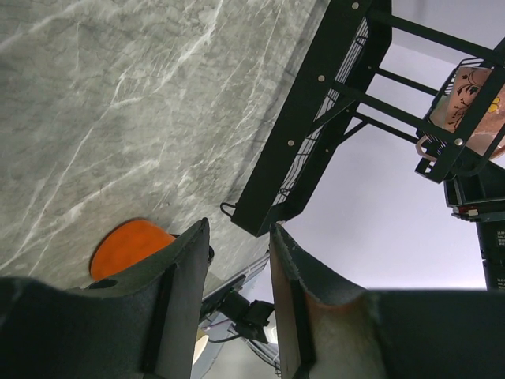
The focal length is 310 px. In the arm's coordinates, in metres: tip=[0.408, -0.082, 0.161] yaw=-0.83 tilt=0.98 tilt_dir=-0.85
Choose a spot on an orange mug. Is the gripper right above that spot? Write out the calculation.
Orange mug: at (126, 245)
Where the gripper would land: (56, 116)
Error right in the picture: about -0.012 m, after correcting for the viewing angle (in raw pixels, the point is right of the landing spot)
Error up in the picture: about -0.135 m
Picture right, in the arm's axes = (cos(yaw), sin(yaw)) = (cos(-0.83), sin(-0.83)) = (0.675, -0.738)
Picture up, in the arm's axes = (-sin(yaw), cos(yaw)) = (0.738, 0.675)
Move = error right * picture right + error up * picture up = -0.012 * (0.675, -0.738) + (-0.135) * (0.738, 0.675) = (-0.108, -0.082) m
Goal = tip + move = (0.408, -0.082) + (-0.108, -0.082) = (0.300, -0.164) m
Length of the move = sqrt((-0.108)^2 + (-0.082)^2) = 0.136 m
Lined up (within 0.02 m)? 0.136 >= 0.02, so no
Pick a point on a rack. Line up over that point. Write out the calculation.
Rack: at (316, 118)
Where the gripper would land: (56, 116)
Error right in the picture: about 0.291 m
Error up in the picture: about -0.159 m
Picture right, in the arm's axes = (cos(yaw), sin(yaw)) = (cos(-0.83), sin(-0.83)) = (0.675, -0.738)
Picture up, in the arm's axes = (-sin(yaw), cos(yaw)) = (0.738, 0.675)
Move = error right * picture right + error up * picture up = 0.291 * (0.675, -0.738) + (-0.159) * (0.738, 0.675) = (0.079, -0.322) m
Goal = tip + move = (0.408, -0.082) + (0.079, -0.322) = (0.487, -0.404) m
Length of the move = sqrt(0.079^2 + (-0.322)^2) = 0.332 m
Lined up already (within 0.02 m)? 0.332 >= 0.02, so no
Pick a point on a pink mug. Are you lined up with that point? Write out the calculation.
Pink mug: at (465, 99)
Where the gripper would land: (56, 116)
Error right in the picture: about 0.347 m
Error up in the picture: about -0.091 m, after correcting for the viewing angle (in raw pixels, the point is above the landing spot)
Picture right, in the arm's axes = (cos(yaw), sin(yaw)) = (cos(-0.83), sin(-0.83)) = (0.675, -0.738)
Picture up, in the arm's axes = (-sin(yaw), cos(yaw)) = (0.738, 0.675)
Move = error right * picture right + error up * picture up = 0.347 * (0.675, -0.738) + (-0.091) * (0.738, 0.675) = (0.167, -0.318) m
Goal = tip + move = (0.408, -0.082) + (0.167, -0.318) = (0.575, -0.400) m
Length of the move = sqrt(0.167^2 + (-0.318)^2) = 0.359 m
Lined up (within 0.02 m)? 0.359 >= 0.02, so no
